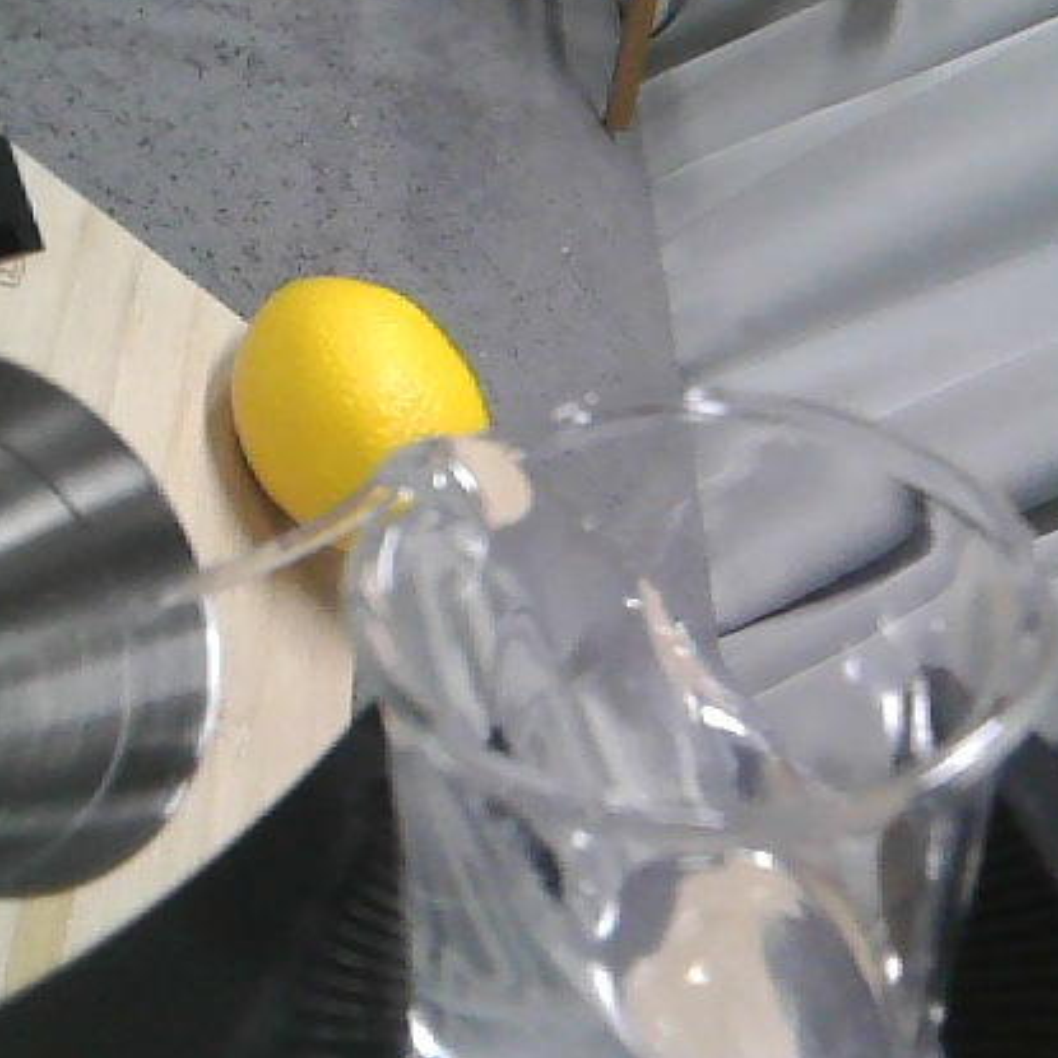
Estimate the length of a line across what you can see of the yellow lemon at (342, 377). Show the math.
Actual size: about 6.2 cm
Endpoints: (238, 432), (439, 327)
Size in the image = sqrt((439 - 238)^2 + (432 - 327)^2) = 227 px
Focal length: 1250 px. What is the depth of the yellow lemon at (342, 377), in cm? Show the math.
Depth = focal length * actual size / size in the image = 1250 * 6.2 / 227 = 34.1 cm
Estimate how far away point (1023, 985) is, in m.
0.086
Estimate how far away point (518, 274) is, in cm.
64.2
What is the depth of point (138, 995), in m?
0.067
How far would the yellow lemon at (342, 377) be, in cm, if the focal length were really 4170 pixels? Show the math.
Depth = focal length * actual size / size in the image = 4170 * 6.2 / 227 = 113.9 cm
